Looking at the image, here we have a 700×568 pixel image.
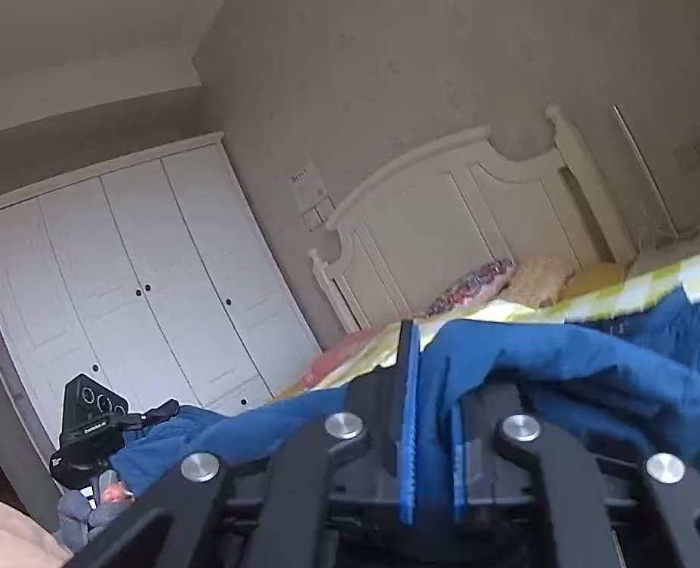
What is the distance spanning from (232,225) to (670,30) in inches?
95.52

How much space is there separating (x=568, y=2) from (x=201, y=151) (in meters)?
2.266

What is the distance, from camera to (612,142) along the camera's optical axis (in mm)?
1245

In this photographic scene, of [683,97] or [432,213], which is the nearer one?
[683,97]

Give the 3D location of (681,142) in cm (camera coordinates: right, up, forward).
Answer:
(98.3, 40.5, 108.5)

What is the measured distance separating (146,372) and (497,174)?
6.439 ft

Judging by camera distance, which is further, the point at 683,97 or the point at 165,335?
the point at 165,335

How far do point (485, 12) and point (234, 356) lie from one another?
2079 millimetres

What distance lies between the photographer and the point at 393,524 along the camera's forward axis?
7.6 centimetres

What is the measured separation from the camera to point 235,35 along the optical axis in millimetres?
2443

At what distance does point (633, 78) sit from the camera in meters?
1.118

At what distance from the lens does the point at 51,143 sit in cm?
250.3

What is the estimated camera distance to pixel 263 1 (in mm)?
2183

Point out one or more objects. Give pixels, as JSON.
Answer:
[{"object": "blue jacket", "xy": [699, 364]}]

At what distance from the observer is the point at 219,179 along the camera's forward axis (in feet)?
9.011

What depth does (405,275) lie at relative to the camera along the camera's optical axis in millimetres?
2066

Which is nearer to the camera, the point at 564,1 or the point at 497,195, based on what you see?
the point at 564,1

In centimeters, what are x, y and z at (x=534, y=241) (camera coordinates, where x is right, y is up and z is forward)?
(65.6, 14.4, 156.5)
